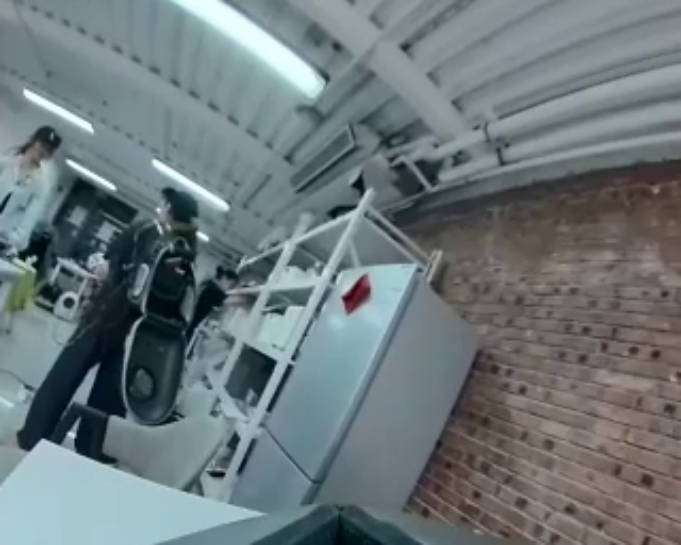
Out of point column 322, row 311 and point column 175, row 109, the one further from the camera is point column 175, row 109.
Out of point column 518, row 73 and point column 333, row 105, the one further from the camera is point column 333, row 105.
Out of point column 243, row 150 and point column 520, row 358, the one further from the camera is point column 243, row 150.
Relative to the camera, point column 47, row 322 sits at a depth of 3.34 m.
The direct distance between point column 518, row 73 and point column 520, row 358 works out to 1.58 m.
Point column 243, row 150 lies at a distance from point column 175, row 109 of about 0.82 m.
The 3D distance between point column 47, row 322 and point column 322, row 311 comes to 4.22 m.
